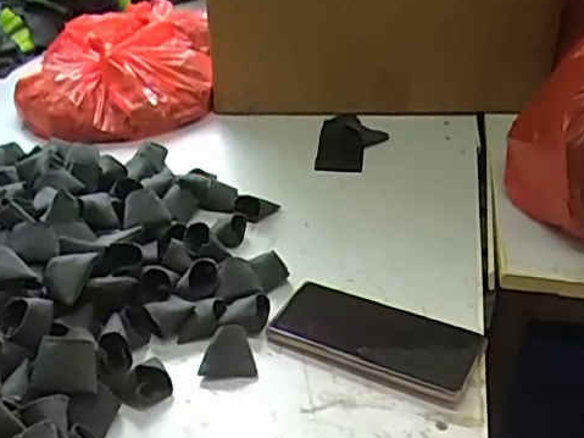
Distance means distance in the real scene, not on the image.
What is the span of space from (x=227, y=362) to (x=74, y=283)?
0.431 ft

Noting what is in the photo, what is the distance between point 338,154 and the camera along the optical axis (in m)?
0.793

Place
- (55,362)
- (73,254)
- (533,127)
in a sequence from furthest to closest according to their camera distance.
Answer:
(533,127)
(73,254)
(55,362)

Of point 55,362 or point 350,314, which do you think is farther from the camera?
point 350,314

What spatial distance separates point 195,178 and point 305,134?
21.6cm

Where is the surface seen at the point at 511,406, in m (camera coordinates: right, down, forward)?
(0.286, 0.244, 0.886)

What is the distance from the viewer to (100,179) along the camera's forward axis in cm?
71.2

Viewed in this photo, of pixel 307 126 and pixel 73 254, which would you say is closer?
pixel 73 254

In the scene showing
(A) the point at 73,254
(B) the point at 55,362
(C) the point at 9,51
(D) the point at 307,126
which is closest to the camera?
(B) the point at 55,362

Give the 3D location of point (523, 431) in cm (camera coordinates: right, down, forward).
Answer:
(31.2, 28.6, 91.6)

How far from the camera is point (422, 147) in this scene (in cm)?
82.2

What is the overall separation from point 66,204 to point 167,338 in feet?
0.558

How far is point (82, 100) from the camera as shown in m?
0.864

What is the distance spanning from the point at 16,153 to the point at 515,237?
0.573 metres

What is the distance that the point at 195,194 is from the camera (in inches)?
28.09

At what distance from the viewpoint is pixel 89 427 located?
1.539 ft

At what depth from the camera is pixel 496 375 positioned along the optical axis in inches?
33.21

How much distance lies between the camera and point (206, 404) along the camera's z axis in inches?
19.65

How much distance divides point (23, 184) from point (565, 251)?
0.531 m

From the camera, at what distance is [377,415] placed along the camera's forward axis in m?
0.487

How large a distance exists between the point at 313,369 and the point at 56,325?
0.646 feet

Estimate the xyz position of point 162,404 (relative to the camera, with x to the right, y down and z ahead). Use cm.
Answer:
(-9.5, 13.6, 50.1)

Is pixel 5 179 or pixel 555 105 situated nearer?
pixel 555 105
